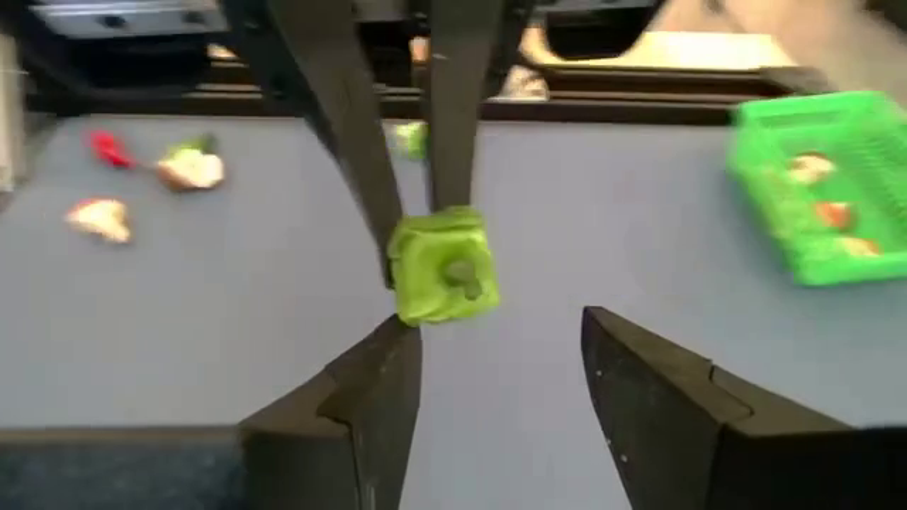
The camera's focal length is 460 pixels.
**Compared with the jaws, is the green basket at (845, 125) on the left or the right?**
Right.

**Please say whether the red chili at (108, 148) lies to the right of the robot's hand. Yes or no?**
No.

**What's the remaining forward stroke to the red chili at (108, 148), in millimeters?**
287 millimeters.

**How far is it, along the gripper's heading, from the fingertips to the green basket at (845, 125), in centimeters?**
29.4 centimeters.

